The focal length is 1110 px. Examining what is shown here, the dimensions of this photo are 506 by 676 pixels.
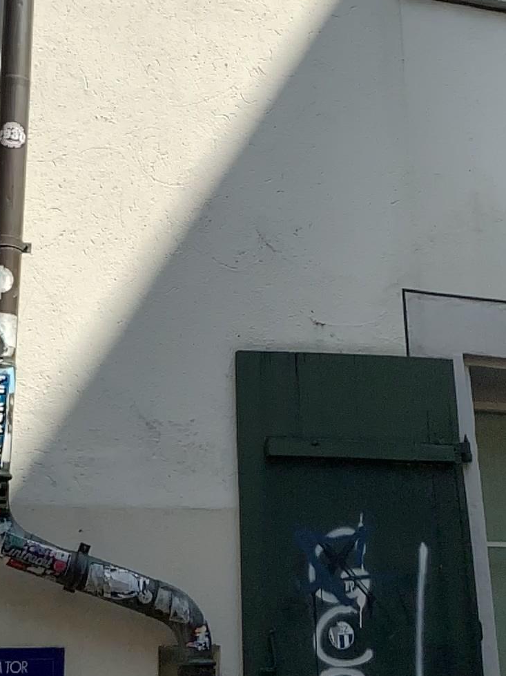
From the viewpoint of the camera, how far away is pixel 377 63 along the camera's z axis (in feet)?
13.5

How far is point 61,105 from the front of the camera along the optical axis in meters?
3.68

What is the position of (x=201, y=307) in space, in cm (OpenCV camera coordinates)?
(-17, -10, 365)

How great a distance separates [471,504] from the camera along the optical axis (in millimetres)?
3848

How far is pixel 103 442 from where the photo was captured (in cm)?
343

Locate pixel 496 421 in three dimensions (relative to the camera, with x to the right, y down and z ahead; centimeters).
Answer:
(93, 32, 425)

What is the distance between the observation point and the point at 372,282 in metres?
3.86

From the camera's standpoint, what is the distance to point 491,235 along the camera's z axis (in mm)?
4051

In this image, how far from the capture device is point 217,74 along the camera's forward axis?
3.91m

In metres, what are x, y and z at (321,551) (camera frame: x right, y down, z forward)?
(0.21, 0.66, 3.51)

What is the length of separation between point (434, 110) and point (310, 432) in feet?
4.48

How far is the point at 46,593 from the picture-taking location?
322cm

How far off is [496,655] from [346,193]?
1.68 metres

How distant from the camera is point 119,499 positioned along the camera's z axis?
11.1 ft
